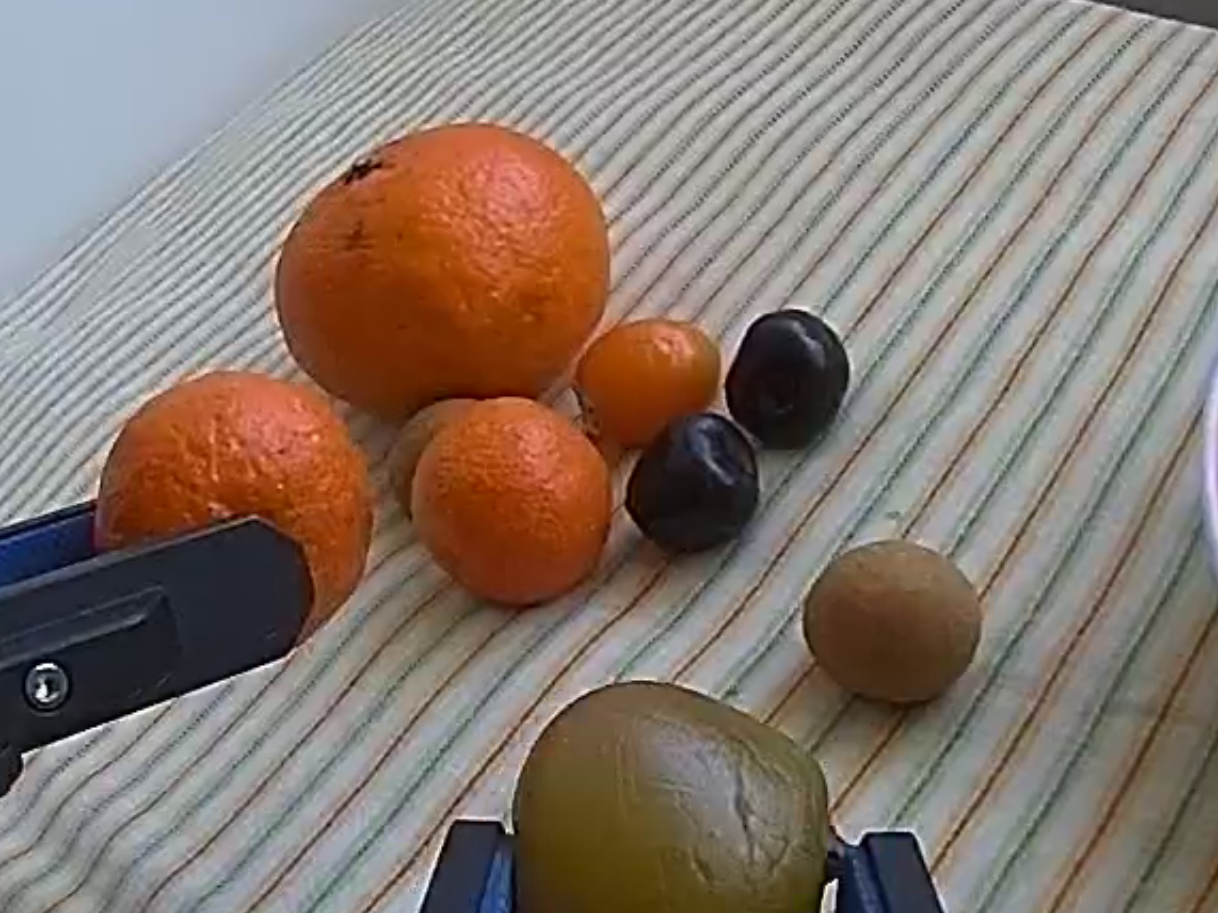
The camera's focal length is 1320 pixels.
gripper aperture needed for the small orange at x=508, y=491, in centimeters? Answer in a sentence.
The small orange at x=508, y=491 is approximately 3.7 cm in width.
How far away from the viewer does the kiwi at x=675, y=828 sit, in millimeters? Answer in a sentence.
The kiwi at x=675, y=828 has a depth from the camera of 112 mm.
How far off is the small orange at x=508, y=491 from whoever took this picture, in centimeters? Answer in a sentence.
Along the camera's viewing axis, the small orange at x=508, y=491 is 22.6 cm out.
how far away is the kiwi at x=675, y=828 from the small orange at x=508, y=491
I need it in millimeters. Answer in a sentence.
The direct distance between the small orange at x=508, y=491 and the kiwi at x=675, y=828 works out to 122 mm.
